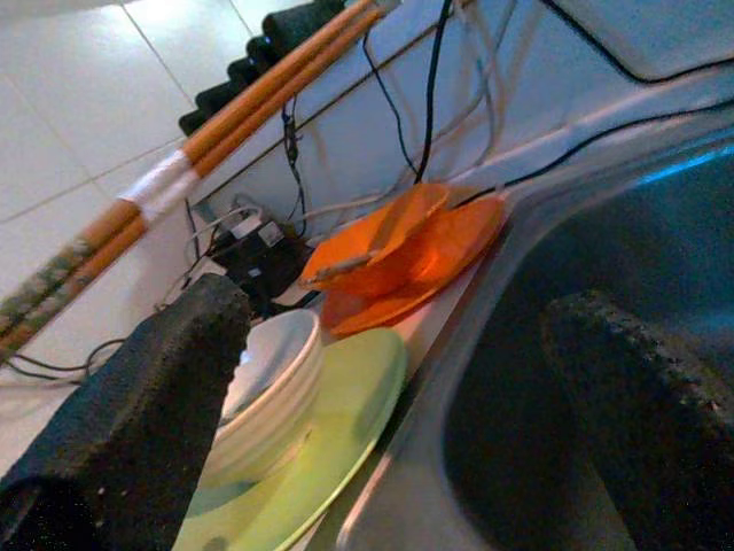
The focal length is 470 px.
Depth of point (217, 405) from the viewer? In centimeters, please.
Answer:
8.4 cm
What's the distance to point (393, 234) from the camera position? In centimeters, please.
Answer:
53.0 cm
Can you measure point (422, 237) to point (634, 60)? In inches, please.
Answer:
9.4 in
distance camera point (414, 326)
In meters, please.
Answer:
0.380 m
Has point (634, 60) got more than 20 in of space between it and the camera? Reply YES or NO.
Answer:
NO
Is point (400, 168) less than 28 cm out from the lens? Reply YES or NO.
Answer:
NO
